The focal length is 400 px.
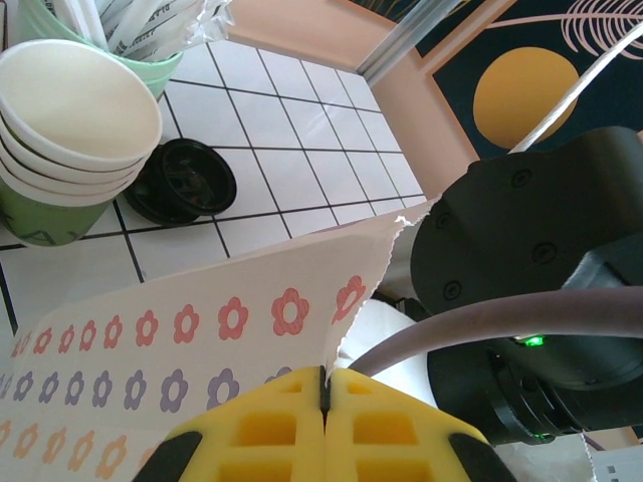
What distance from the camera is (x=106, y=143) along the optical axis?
11.56 inches

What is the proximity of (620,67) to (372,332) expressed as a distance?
0.714 metres

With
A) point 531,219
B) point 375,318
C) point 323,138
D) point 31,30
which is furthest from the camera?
point 323,138

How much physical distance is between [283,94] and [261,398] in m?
0.631

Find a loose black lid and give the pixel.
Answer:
[181,181]

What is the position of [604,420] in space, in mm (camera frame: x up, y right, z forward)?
(-68, 109, 151)

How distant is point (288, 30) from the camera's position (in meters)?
0.695

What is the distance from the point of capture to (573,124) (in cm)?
68.0

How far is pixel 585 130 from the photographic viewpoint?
2.198ft

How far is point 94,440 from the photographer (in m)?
0.169

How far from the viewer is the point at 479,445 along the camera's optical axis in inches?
2.39

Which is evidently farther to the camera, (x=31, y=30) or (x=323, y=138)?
(x=323, y=138)

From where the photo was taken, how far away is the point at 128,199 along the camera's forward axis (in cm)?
38.3

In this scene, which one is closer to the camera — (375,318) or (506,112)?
(375,318)

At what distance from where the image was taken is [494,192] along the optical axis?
119mm

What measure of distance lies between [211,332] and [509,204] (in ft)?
0.344

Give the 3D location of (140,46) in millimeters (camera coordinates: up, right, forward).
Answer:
(146, -133, 292)

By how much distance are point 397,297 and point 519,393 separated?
0.257 feet
